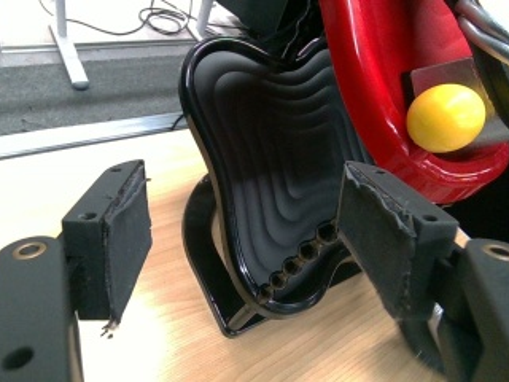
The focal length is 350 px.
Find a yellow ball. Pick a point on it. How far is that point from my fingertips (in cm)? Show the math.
Where the fingertips would meet: at (238, 176), depth ~ 10.8 cm
Yellow ball: at (446, 113), depth ~ 15.1 cm
Ahead = object depth - fingertip depth = 15.1 - 10.8 = 4.3 cm
Right of the fingertips ~ 9.4 cm
Down from the fingertips ~ -3.0 cm
Distance = sqrt(ahead**2 + right**2 + down**2) = sqrt(4.3**2 + 9.4**2 + (-3.0)**2) = 10.8 cm
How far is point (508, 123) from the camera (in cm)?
15.6
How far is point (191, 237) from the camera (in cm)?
45.8
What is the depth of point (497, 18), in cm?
15.9
